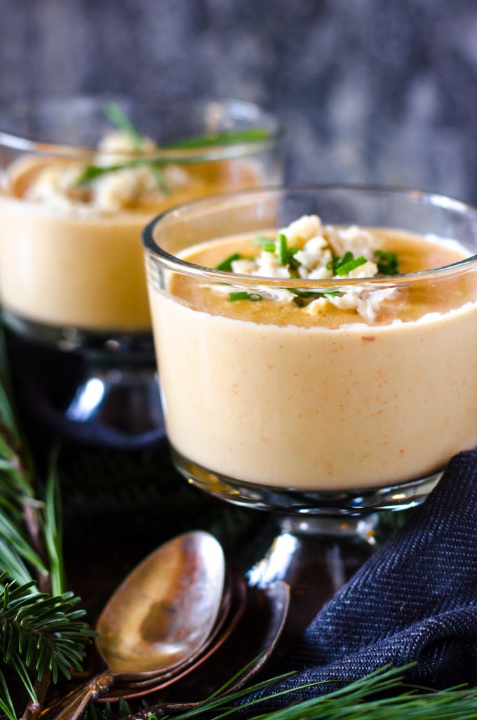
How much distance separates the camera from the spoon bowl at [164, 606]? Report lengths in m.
It's about 0.359 metres away.

